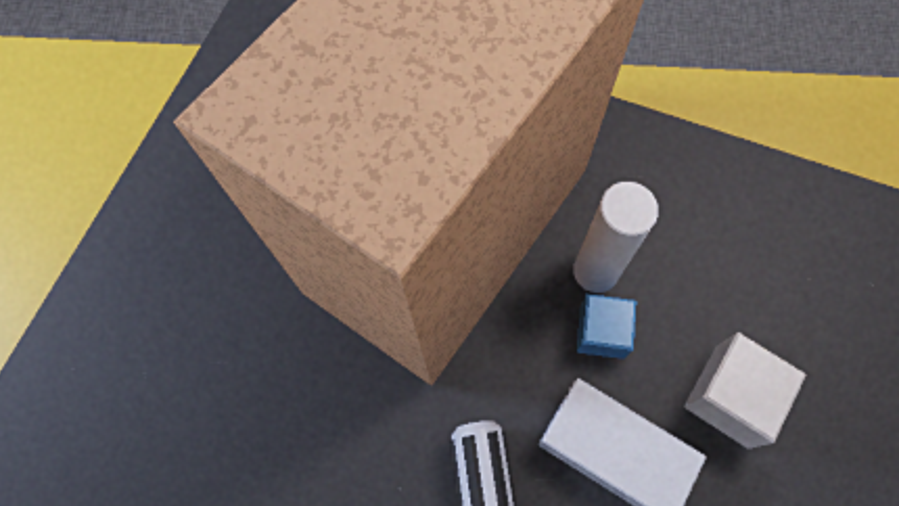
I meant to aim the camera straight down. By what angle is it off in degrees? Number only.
18
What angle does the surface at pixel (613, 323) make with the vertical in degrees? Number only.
90
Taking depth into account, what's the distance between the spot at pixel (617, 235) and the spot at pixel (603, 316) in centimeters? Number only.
6
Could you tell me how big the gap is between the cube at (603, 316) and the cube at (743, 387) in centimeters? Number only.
3
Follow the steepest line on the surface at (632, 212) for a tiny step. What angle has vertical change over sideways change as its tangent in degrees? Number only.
0
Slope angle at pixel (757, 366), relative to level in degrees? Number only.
0
